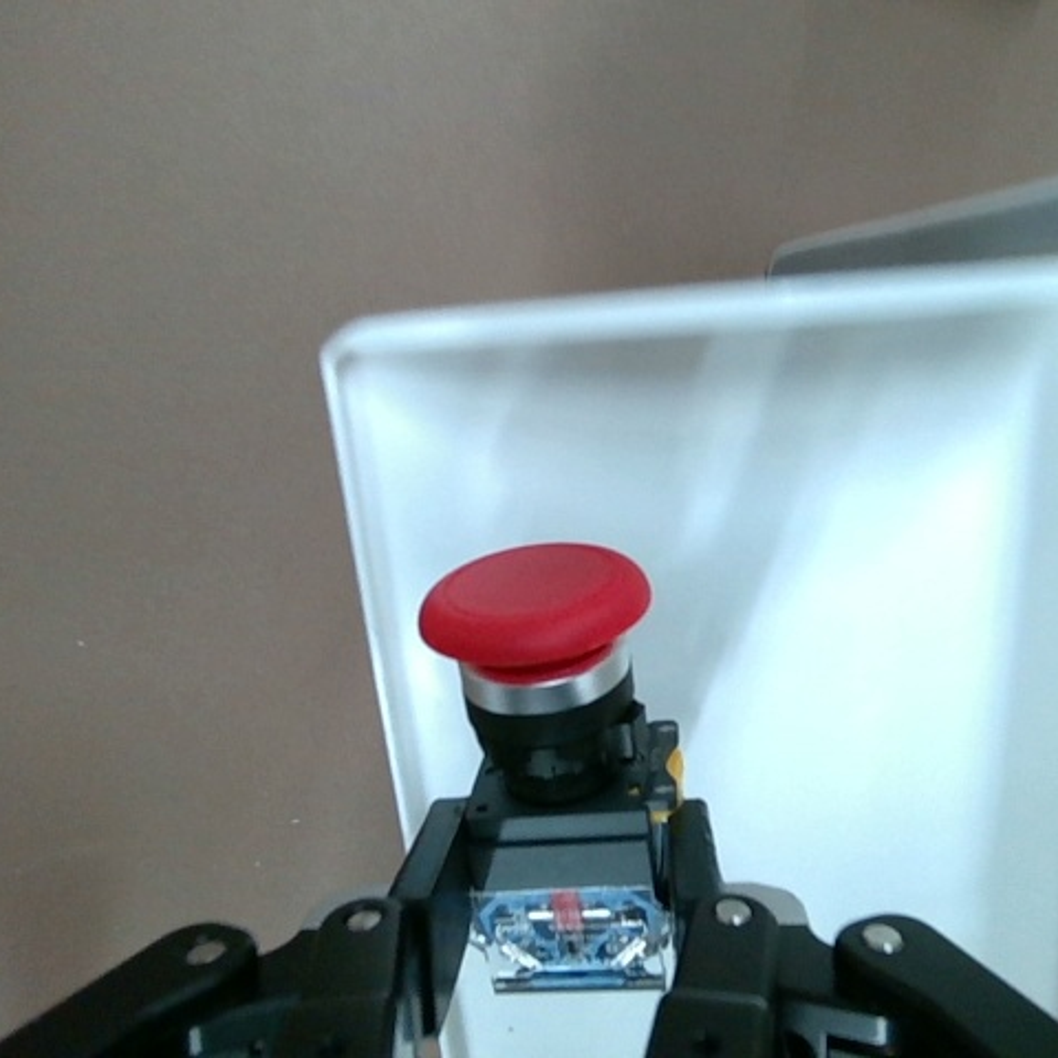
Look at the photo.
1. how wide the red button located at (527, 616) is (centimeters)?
3.7 centimeters wide.
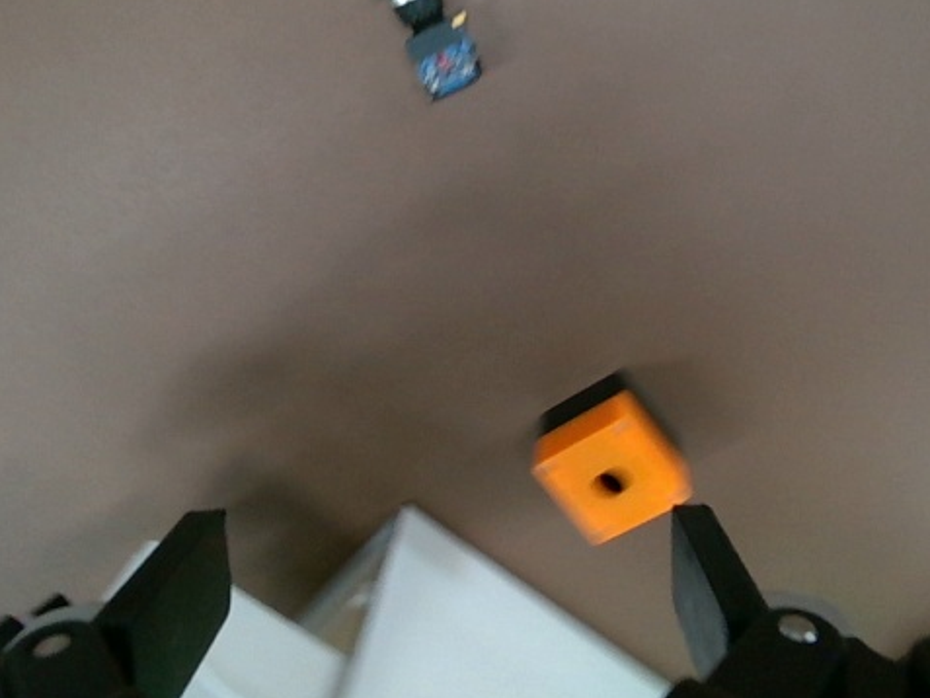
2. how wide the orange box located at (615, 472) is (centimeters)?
8.6 centimeters wide.
